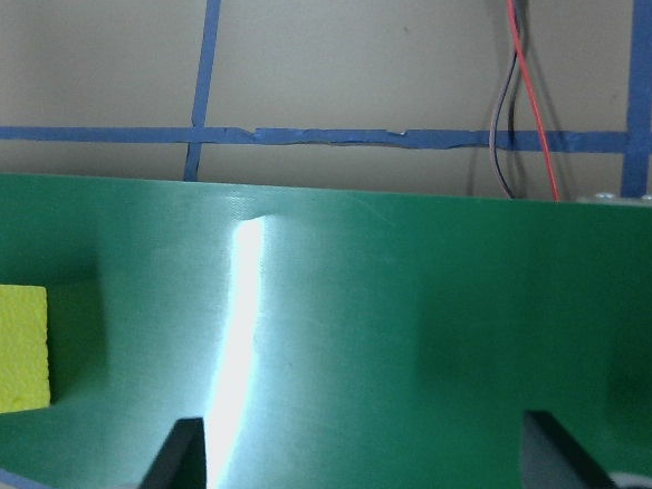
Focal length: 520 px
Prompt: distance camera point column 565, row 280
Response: around 173 mm

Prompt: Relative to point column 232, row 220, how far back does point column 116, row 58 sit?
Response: around 127 mm

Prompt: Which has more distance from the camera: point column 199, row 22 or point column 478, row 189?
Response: point column 199, row 22

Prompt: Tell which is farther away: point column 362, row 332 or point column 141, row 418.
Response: point column 141, row 418

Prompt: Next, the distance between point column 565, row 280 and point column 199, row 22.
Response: around 270 mm

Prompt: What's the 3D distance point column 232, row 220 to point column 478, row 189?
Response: around 121 mm

